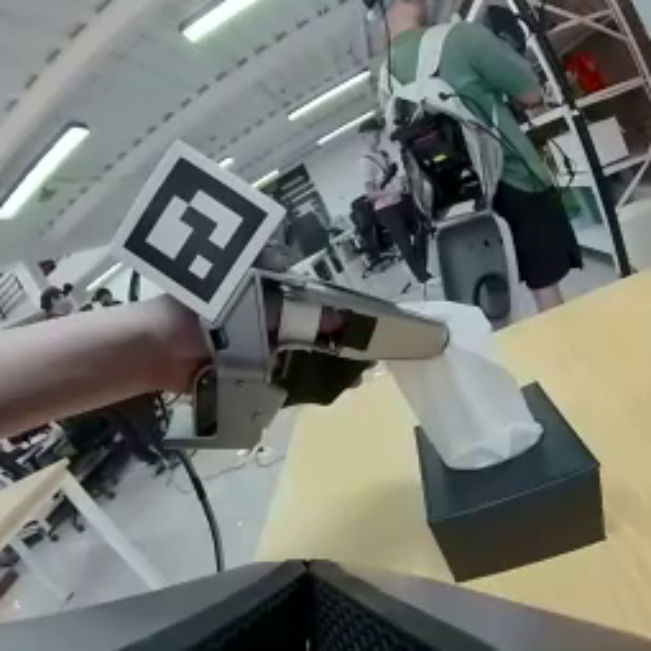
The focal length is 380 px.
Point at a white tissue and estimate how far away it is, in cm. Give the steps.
Position in the image: (465, 399)
Endpoints: (411, 406), (498, 363)
Size in the image = √((498 - 411)² + (406 - 363)²) = 97 px
Physical size ≈ 6.3 cm
Distance from the camera = focal length × physical size / size in the image = 380 × 6.3 / 97 = 24.7 cm
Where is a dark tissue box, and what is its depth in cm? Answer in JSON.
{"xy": [527, 509], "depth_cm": 21.7}
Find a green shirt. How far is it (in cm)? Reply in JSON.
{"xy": [509, 77], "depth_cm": 93.5}
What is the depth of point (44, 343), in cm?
20.4
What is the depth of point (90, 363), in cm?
20.8
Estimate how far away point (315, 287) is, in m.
0.20
